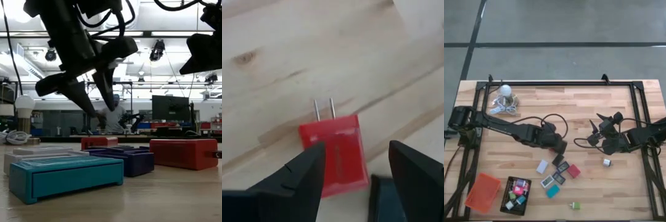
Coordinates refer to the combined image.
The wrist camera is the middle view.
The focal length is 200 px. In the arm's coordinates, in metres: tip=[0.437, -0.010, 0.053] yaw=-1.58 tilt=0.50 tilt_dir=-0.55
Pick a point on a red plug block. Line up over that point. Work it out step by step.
Red plug block: at (339, 153)
Spot straight below the gripper: (339, 142)
Offset right in the picture ≈ -0.001 m
Offset up in the picture ≈ -0.008 m
Picture right, in the arm's axes = (cos(yaw), sin(yaw)) = (cos(-1.58), sin(-1.58)) = (-0.009, -1.000)
Picture up, in the arm's axes = (-sin(yaw), cos(yaw)) = (1.000, -0.009)
Move = offset right × picture right + offset up × picture up = -0.001 × (-0.009, -1.000) + (-0.008) × (1.000, -0.009) = (-0.008, 0.001) m
Target = tip + move = (0.437, -0.010) + (-0.008, 0.001) = (0.429, -0.009) m
Distance to move = √((-0.008)² + 0.001²) = 0.008 m
Lined up before moving (within 0.02 m)? 0.008 < 0.02, so yes
